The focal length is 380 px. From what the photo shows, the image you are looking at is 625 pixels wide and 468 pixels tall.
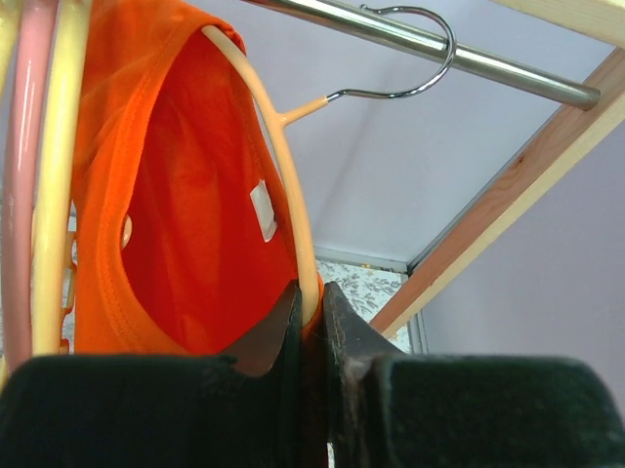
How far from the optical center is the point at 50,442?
30 millimetres

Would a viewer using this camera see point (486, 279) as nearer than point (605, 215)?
No

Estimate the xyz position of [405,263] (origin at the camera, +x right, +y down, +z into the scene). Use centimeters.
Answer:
(19.8, 5.6, 84.5)

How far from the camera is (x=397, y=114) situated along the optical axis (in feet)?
1.791

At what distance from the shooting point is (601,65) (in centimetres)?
21.3

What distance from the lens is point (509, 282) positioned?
60.2 centimetres

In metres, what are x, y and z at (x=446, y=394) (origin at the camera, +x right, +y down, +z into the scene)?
(0.011, 0.013, 0.032)

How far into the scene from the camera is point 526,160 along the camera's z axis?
24.9 centimetres

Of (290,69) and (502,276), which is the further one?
(502,276)

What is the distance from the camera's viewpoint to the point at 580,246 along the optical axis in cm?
49.3

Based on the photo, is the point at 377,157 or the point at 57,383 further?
the point at 377,157

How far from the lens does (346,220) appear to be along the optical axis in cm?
73.9

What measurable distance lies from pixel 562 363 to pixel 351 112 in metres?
0.546

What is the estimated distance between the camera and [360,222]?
74.4 cm

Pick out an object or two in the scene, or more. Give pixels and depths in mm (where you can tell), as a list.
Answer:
- peach hanger [285,166]
- metal rail [508,70]: 180 mm

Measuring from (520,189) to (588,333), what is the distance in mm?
327

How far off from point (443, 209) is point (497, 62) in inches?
21.91

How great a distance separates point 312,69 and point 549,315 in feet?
1.511
